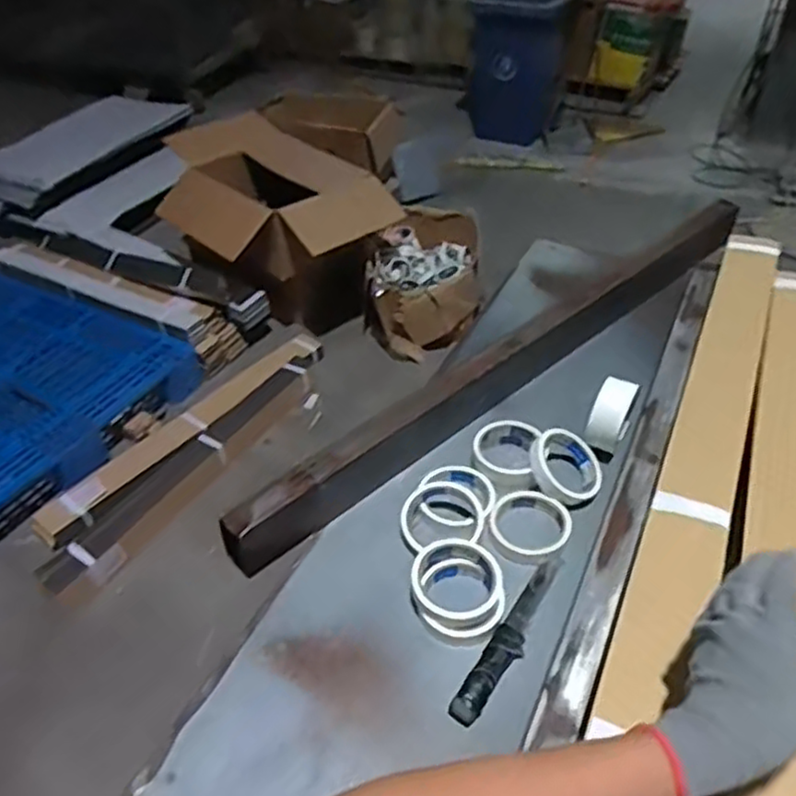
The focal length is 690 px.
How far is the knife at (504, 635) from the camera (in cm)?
68.5
